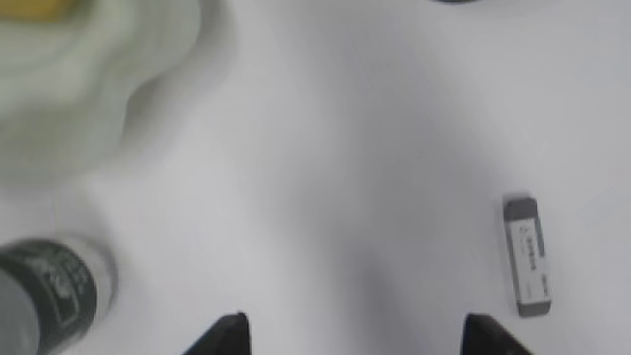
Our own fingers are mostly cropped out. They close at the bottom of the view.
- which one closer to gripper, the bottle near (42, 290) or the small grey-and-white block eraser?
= bottle
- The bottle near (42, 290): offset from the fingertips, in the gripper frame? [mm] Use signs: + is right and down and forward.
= (-123, +40, +98)
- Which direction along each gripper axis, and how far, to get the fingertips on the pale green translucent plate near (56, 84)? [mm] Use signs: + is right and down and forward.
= (-139, -30, +170)
